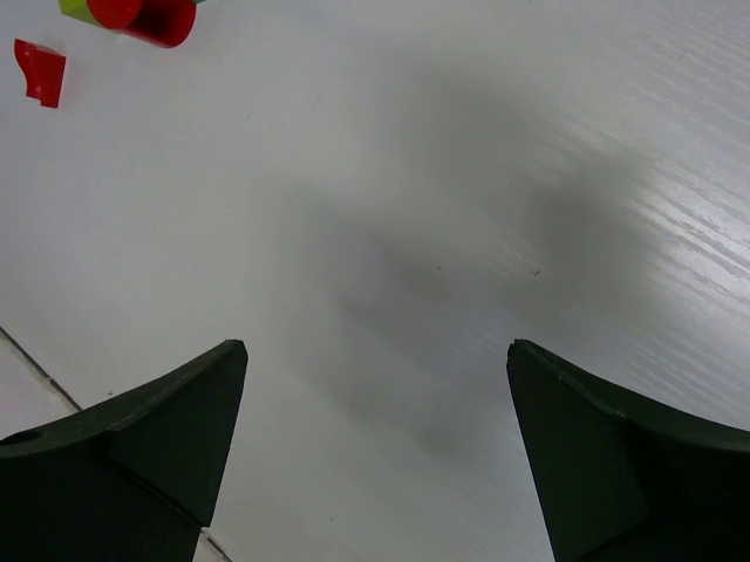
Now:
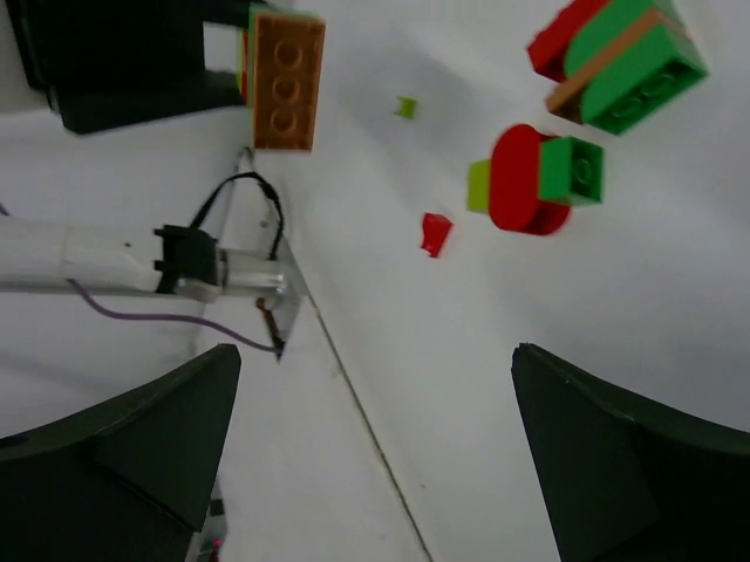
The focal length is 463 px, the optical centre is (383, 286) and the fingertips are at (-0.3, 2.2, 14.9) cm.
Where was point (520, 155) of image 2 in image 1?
out of view
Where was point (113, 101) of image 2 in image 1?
out of view
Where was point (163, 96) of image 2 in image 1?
out of view
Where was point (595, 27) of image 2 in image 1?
out of view
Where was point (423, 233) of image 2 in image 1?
[23, 72]
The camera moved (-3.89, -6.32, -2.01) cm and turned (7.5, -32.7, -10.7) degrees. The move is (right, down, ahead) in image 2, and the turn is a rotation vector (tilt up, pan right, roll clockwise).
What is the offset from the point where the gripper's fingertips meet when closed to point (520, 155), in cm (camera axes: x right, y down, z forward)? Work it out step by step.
Match in image 1: out of view, so can't triangulate
Depth by eye ≈ 26.6 cm
Right of the camera = (x − centre x) × depth ÷ focal length = (520 − 383) × 26.6 ÷ 463 = 7.9 cm
Down from the camera = (y − centre y) × depth ÷ focal length = (155 − 286) × 26.6 ÷ 463 = -7.5 cm
Offset = (right, down, depth) − fingertips = (7.9, -7.5, 26.6) − (-0.3, 2.2, 14.9) = (8.2, -9.7, 11.7) cm
Between the fingers? no
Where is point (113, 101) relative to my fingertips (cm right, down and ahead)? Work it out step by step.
Match in image 1: out of view, so can't triangulate
Depth by eye ≈ 23.5 cm
Right of the camera ≈ -13.9 cm
Down from the camera ≈ -9.6 cm
Offset = (right, down, depth) − fingertips = (-13.9, -9.6, 23.5) − (-0.3, 2.2, 14.9) = (-13.6, -11.8, 8.6) cm
Between the fingers? no
